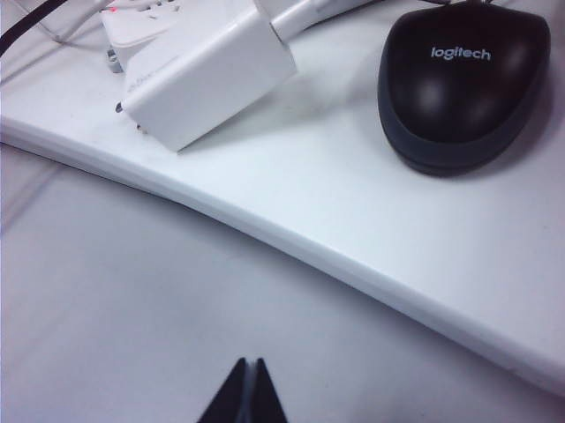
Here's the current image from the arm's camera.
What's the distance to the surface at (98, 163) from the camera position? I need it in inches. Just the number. 7.8
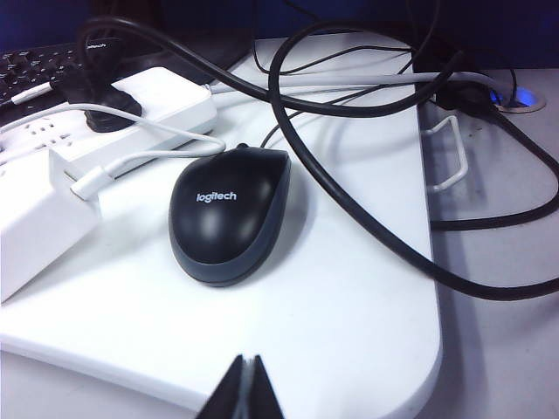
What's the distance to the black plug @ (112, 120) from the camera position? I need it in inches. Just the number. 10.5
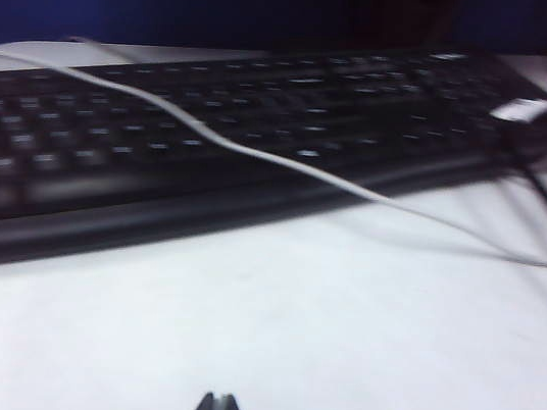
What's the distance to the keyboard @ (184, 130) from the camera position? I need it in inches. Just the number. 10.5
